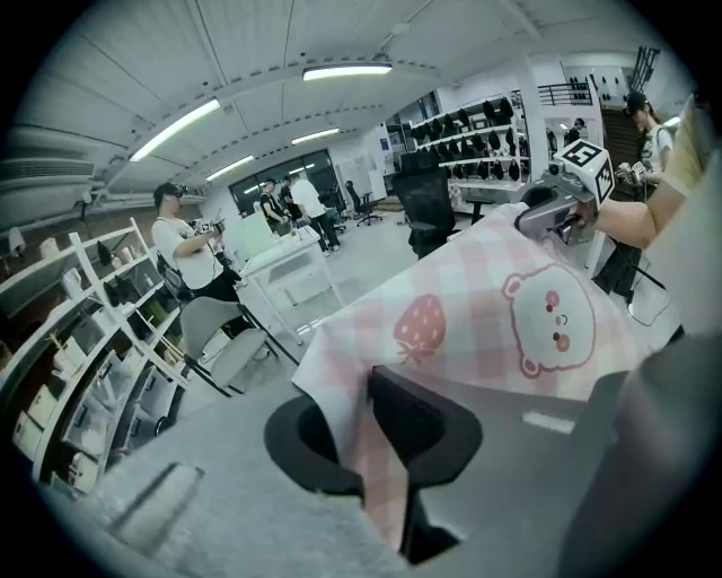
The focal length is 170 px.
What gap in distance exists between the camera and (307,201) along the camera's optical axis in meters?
2.647

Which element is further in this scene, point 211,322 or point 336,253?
point 336,253

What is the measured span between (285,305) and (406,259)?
161.0 centimetres

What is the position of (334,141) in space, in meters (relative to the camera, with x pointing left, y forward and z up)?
(0.914, 4.392, 4.505)

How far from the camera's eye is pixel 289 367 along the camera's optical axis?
1194mm

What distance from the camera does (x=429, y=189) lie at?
1.189m

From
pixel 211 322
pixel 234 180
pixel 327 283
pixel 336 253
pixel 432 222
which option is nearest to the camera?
pixel 211 322

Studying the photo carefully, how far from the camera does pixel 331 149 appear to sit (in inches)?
175.82

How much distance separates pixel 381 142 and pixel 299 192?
446.0 cm

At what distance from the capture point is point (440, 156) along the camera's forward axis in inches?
99.21

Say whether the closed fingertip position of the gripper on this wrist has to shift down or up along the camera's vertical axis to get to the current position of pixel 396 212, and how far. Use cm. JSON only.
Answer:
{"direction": "up", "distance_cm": 197.6}

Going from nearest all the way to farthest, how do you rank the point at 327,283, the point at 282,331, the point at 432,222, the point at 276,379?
the point at 276,379 < the point at 432,222 < the point at 282,331 < the point at 327,283

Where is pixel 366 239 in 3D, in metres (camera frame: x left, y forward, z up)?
(-0.048, 3.156, 0.850)

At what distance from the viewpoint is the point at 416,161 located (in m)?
1.113

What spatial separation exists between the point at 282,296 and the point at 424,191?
82.48 inches

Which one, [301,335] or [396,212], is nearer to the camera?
[301,335]

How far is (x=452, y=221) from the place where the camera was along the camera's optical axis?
1353mm

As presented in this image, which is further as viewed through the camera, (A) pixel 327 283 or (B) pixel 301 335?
(A) pixel 327 283

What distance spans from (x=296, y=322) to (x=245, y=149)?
434.6cm

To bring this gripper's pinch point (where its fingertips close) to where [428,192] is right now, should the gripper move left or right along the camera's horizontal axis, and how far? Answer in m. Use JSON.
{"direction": "right", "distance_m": 0.499}

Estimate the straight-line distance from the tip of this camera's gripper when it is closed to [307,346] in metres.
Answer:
1.400

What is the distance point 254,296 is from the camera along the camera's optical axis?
8.347 feet

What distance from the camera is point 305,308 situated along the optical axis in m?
1.811

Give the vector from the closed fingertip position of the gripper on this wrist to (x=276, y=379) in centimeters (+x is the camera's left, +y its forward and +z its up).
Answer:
(66.8, 100.8, -67.3)

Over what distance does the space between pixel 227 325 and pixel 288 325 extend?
0.547 meters

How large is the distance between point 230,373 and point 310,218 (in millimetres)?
2673

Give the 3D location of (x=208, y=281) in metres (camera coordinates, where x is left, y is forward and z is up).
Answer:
(1.167, 1.019, 0.023)
